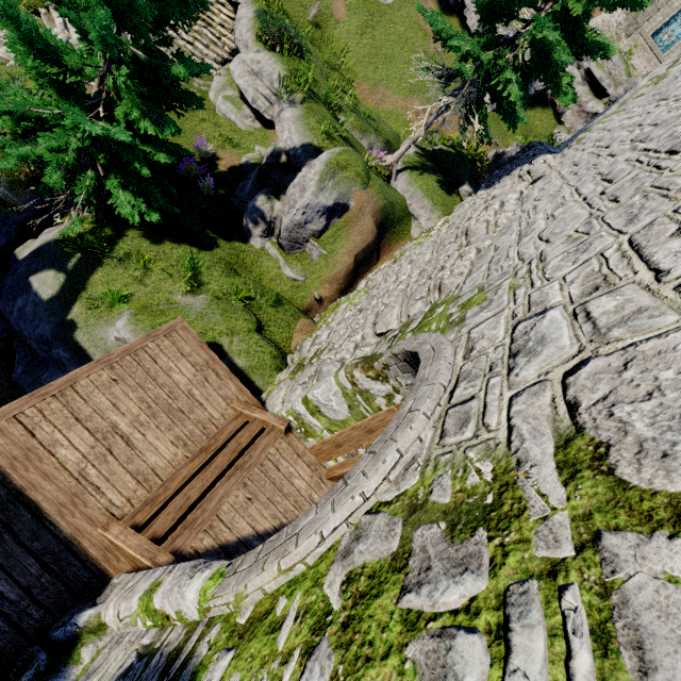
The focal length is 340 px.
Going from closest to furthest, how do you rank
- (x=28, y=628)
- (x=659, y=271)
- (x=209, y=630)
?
(x=659, y=271)
(x=209, y=630)
(x=28, y=628)

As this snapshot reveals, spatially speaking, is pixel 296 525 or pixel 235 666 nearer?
pixel 235 666

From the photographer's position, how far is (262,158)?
419 inches

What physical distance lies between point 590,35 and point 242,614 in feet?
44.9

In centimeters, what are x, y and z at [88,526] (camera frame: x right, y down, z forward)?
(-310, 229, 419)

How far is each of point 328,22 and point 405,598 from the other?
21.9 metres

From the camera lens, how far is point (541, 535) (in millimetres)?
1150

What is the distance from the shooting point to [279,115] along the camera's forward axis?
34.1 feet

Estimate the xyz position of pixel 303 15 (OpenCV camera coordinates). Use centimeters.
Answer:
(-170, -1506, 1577)

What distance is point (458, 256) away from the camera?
6770 mm

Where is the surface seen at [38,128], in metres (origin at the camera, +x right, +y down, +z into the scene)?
(-6.63, -4.67, 7.49)

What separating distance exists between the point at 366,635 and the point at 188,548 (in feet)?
12.8

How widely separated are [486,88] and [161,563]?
14858mm

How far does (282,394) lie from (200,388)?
1499 mm

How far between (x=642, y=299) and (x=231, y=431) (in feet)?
18.4

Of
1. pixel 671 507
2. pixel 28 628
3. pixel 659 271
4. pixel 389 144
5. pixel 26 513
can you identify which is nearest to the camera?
pixel 671 507

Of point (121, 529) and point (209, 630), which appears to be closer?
point (209, 630)

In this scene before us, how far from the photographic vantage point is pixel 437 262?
23.5ft

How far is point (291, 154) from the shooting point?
9.73m

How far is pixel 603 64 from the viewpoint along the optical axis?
19844 mm

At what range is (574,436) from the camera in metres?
1.39

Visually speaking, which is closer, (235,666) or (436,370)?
(235,666)

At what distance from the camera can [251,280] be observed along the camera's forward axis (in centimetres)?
895
